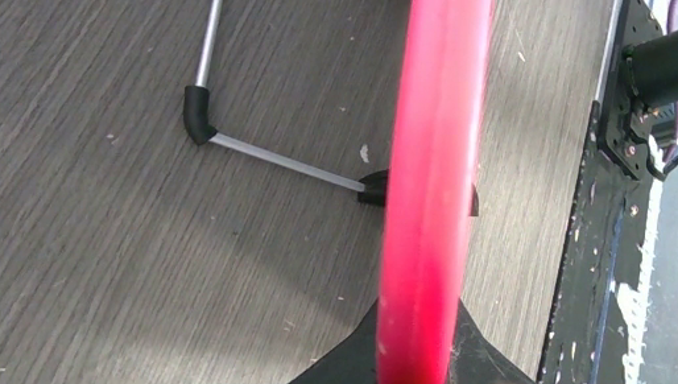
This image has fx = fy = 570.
> In terms of distance from the camera, by what margin does the surface at x=358, y=317 exceed the surface at x=91, y=323, in cm? No need to be exact.
The gap is 7 centimeters.
> Say the depth of the surface at x=540, y=335. Give it in cm. No need to be exact.
Looks like 39 centimeters.
> Give me the depth of the surface at x=289, y=152. Give it in cm. No need to be exact.
Depth: 30 centimeters.
> What is the depth value of the surface at x=177, y=276, in cm? No need to be exact.
Close to 26 centimeters.
> The surface at x=581, y=374 — depth, in cm? No need to be exact.
41 centimeters, roughly.
> Compute the depth of the surface at x=300, y=321 in camera coordinates. Give it in cm. No need to be exact.
Close to 29 centimeters.
> Estimate how far the surface at x=358, y=317 lies from the surface at x=289, y=152 in the physical scene. Give it in cm. No need to be exact.
My estimate is 9 centimeters.
